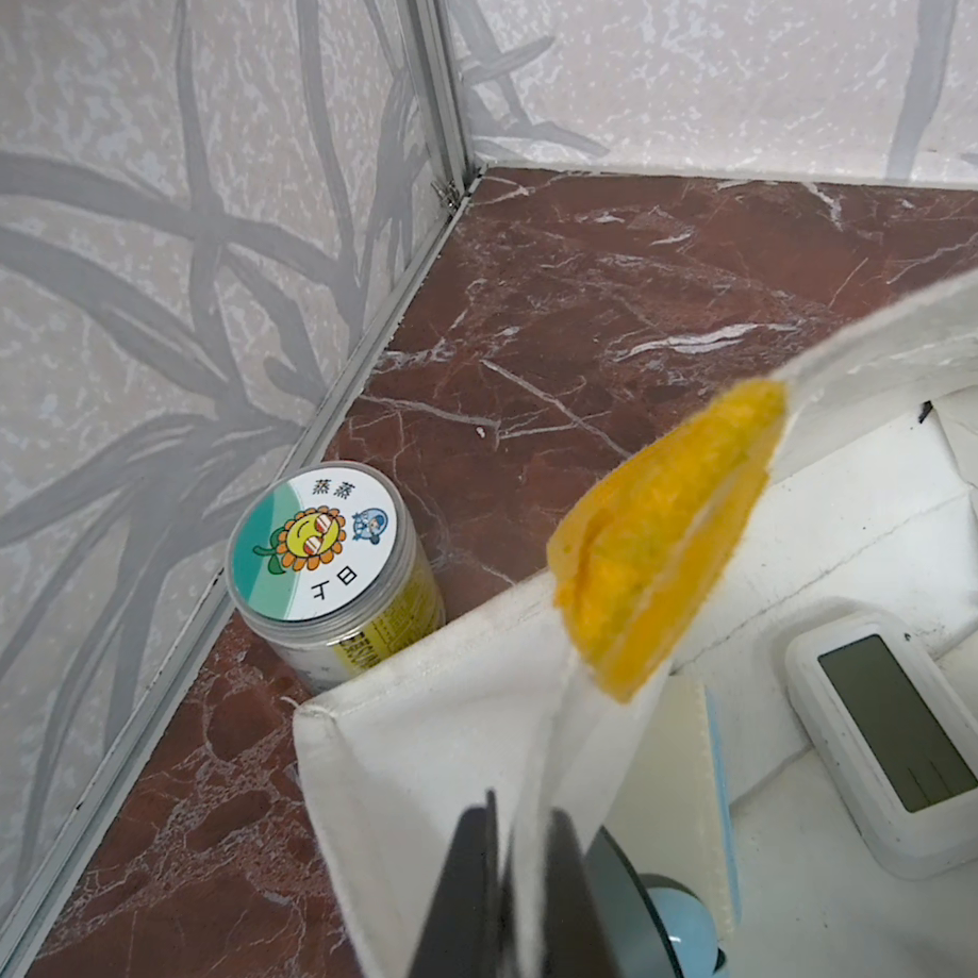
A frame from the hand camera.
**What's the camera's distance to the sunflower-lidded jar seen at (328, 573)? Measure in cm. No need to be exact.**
Estimated at 30 cm.

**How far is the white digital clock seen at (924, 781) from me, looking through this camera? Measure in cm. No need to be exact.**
27 cm, roughly.

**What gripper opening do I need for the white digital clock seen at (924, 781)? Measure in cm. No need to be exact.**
Close to 6 cm.

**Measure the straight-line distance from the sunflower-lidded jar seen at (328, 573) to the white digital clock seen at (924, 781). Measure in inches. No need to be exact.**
Around 10 in, point to point.

